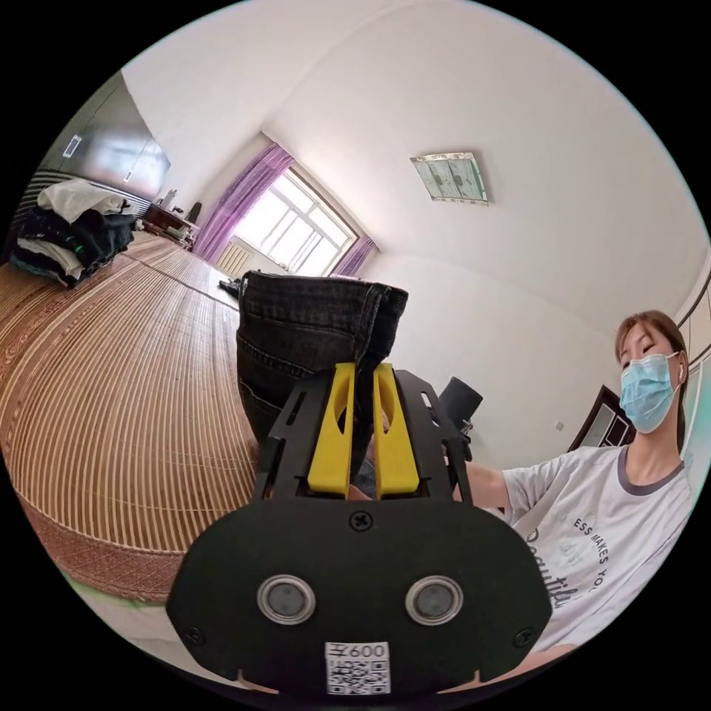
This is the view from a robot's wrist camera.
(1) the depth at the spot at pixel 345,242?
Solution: 6.88 m.
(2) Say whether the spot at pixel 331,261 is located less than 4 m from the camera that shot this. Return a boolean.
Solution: False
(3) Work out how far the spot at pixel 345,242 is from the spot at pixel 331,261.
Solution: 0.91 m.
